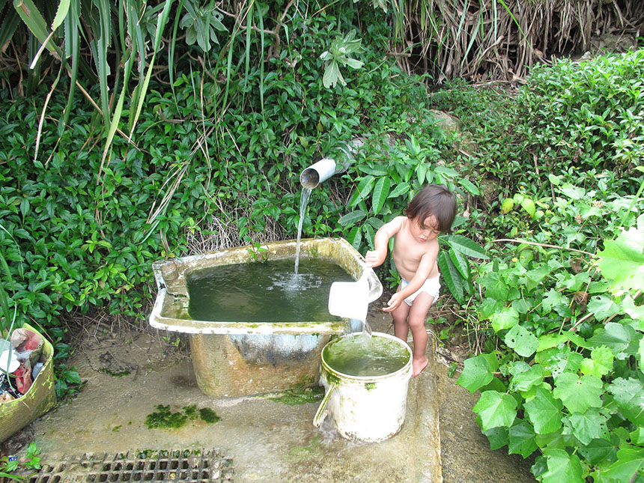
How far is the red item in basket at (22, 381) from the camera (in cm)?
205.3
